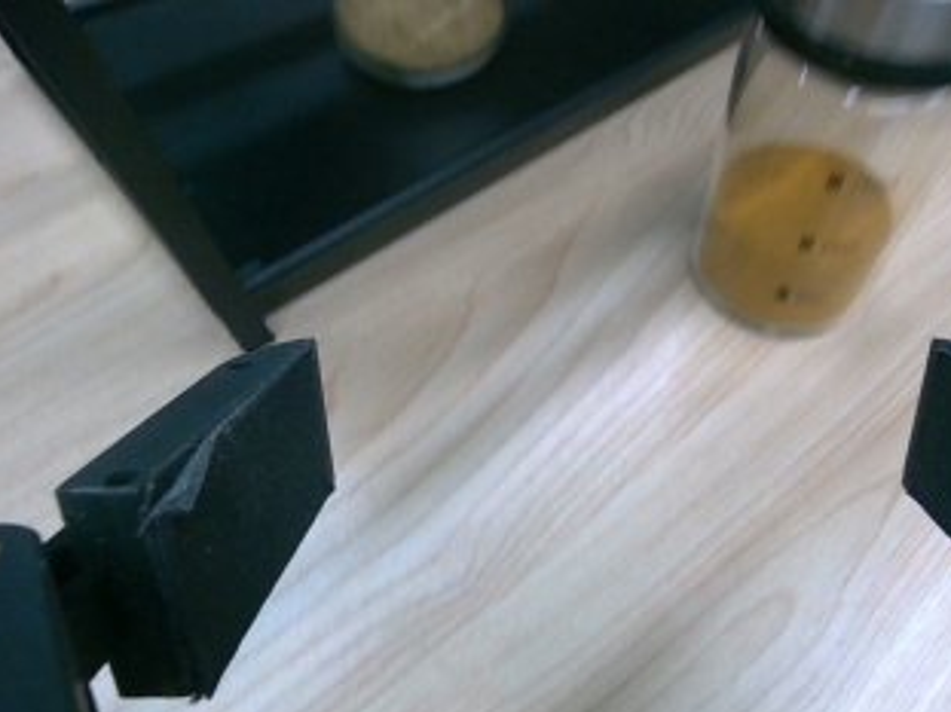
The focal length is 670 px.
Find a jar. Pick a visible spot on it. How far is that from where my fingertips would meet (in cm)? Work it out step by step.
Where the fingertips would meet: at (625, 379), depth ≈ 11.2 cm
Jar: at (863, 71), depth ≈ 12.9 cm
Ahead = object depth − fingertip depth = 12.9 − 11.2 = 1.7 cm
Right of the fingertips ≈ 4.8 cm
Down from the fingertips ≈ -6.0 cm
Total distance = √(ahead² + right² + down²) = √(1.7² + 4.8² + (-6.0)²) = 7.9 cm
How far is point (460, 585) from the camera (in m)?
0.158
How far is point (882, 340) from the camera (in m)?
0.200
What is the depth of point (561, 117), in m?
0.250
